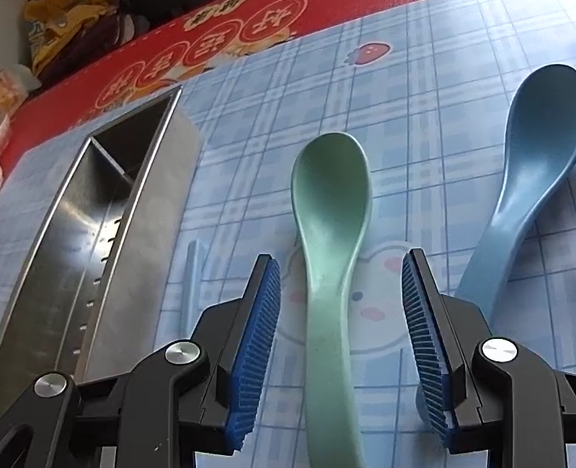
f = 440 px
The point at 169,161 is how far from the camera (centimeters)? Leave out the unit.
25.1
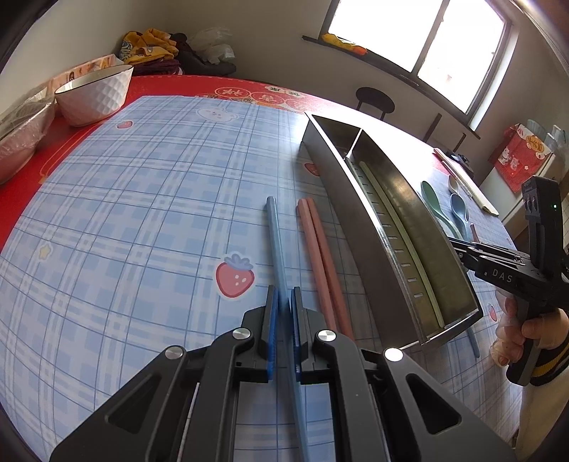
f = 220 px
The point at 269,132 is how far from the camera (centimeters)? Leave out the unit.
27.2
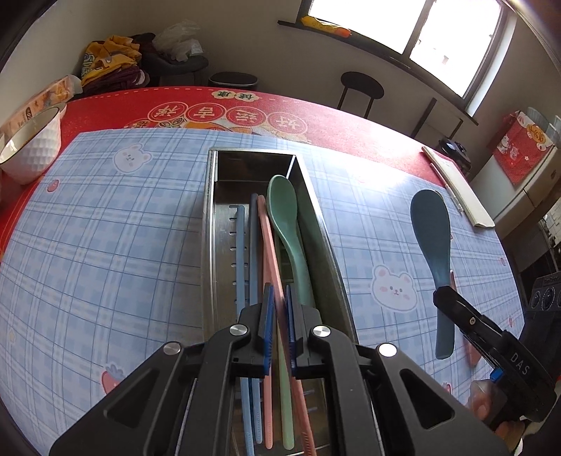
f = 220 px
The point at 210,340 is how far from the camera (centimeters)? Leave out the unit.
7.0
